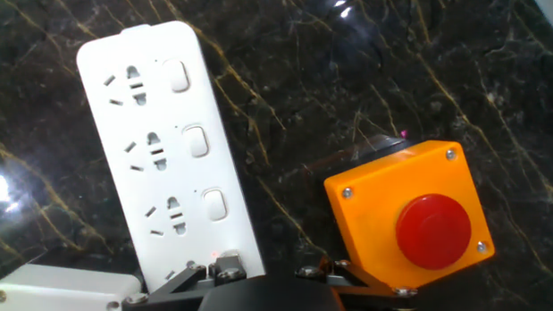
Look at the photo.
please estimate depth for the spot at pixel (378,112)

29.4 cm

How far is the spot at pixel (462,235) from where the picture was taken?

21.4 cm

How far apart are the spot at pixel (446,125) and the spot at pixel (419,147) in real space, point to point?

6.0 cm

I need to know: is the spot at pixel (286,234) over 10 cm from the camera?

yes

